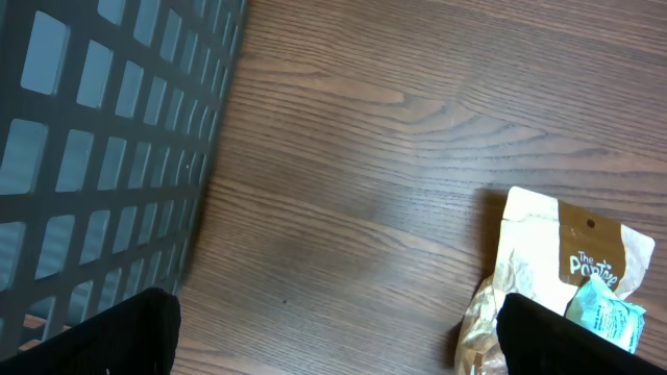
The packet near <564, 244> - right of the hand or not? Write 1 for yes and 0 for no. 1
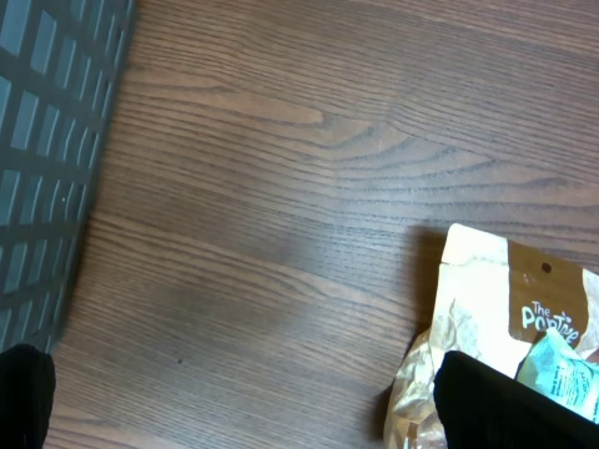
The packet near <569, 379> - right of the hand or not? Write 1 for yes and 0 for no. 1
